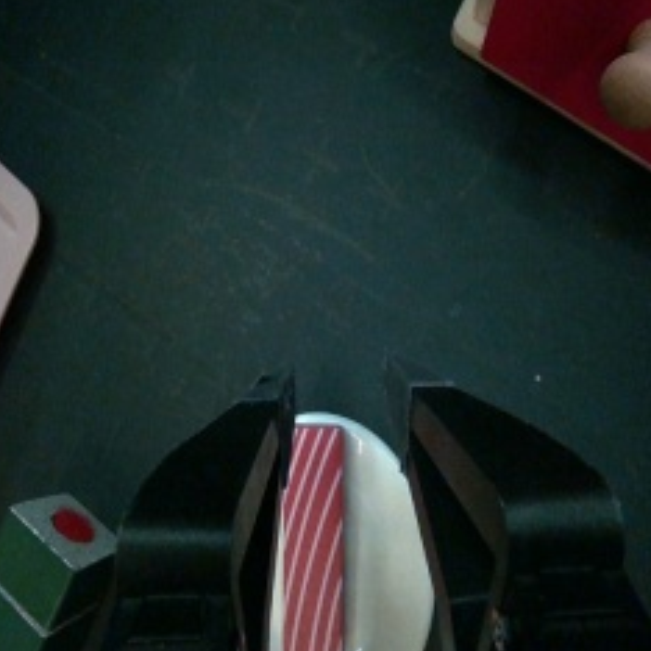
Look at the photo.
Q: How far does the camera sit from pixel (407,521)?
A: Approx. 17.5 cm
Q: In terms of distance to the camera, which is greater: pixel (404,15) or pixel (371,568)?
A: Pixel (404,15)
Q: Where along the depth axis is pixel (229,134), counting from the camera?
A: Approx. 22.1 cm
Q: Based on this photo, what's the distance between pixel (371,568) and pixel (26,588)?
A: Approx. 13.2 cm
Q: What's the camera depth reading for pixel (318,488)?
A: Approx. 17.7 cm
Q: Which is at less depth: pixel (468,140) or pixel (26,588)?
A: Pixel (26,588)
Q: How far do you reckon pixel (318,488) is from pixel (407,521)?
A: Approx. 3.7 cm
